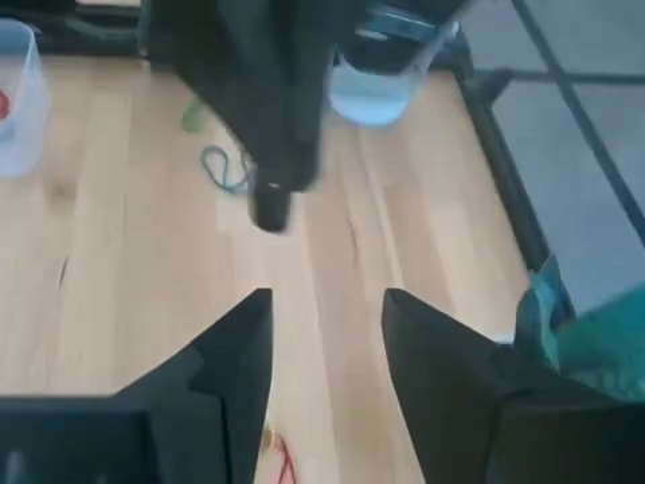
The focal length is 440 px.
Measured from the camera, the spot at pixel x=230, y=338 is 7.7 cm away.
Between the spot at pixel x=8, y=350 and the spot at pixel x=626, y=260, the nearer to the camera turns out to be the spot at pixel x=8, y=350.
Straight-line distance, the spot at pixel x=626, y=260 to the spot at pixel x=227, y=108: 200.3 cm.
